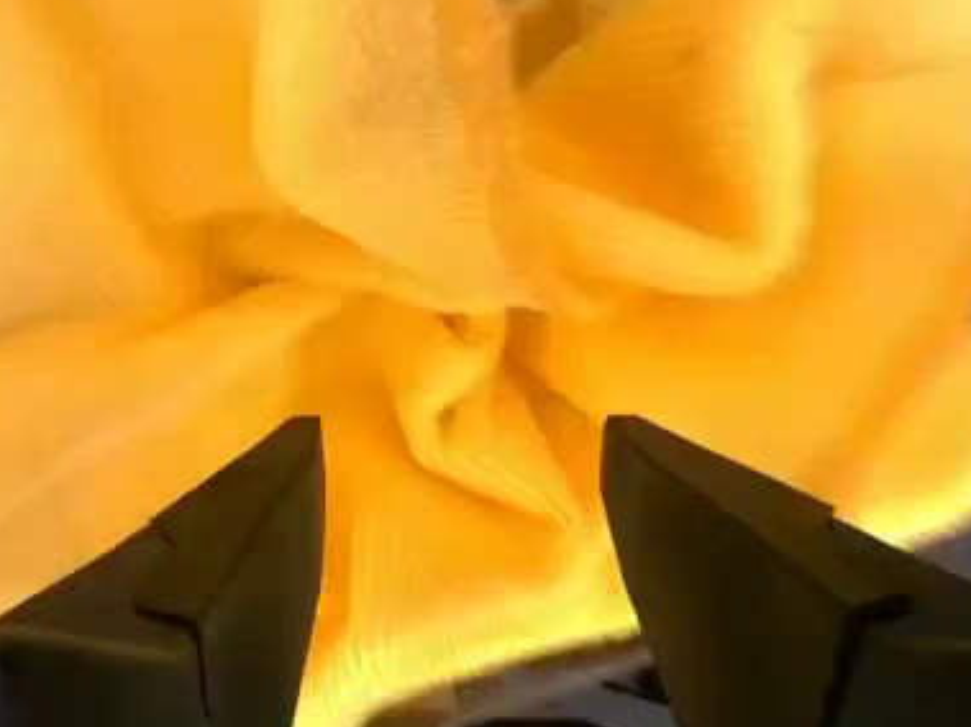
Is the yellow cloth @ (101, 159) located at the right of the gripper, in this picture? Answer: no
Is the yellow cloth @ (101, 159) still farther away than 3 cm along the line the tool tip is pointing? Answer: yes
